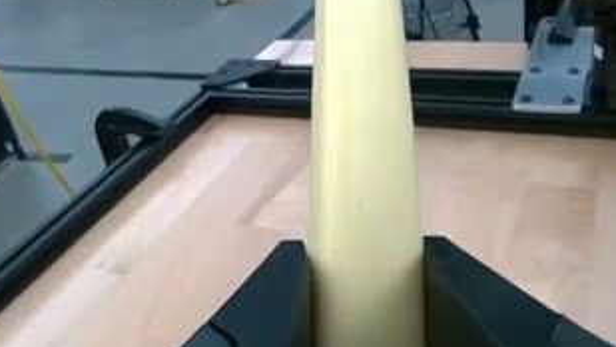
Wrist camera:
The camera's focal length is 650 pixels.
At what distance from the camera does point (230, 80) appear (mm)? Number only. 637
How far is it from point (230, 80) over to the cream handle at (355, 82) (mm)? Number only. 539
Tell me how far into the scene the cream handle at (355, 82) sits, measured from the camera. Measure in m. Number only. 0.111
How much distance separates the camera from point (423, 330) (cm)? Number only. 9.9
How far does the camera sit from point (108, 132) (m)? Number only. 0.594
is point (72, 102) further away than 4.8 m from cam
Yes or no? No.
